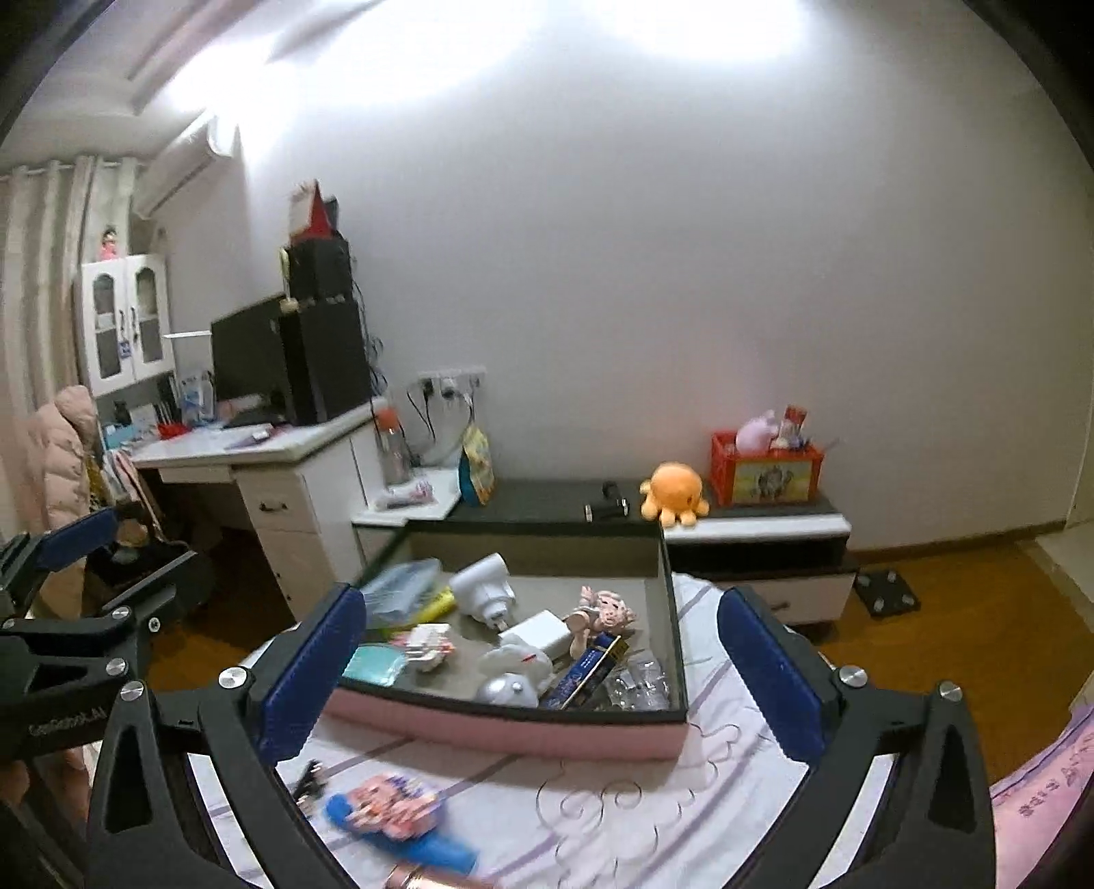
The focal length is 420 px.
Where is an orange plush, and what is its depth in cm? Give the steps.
Pixel: (674, 493)
Edge pixels: (641, 499), (704, 491)
Size in pixels = sqrt((704 - 641)^2 + (499 - 491)^2) = 64 px
True size: about 17.4 cm
Distance = focal length * true size / size in pixels = 420 * 17.4 / 64 = 114.2 cm
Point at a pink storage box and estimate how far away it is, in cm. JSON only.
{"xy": [507, 729], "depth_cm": 22.3}
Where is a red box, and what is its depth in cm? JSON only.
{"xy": [766, 469], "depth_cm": 106.7}
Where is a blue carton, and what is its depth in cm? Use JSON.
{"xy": [585, 671], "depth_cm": 26.4}
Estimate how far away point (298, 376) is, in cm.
108.7
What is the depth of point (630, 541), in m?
0.41
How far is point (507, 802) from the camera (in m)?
0.20
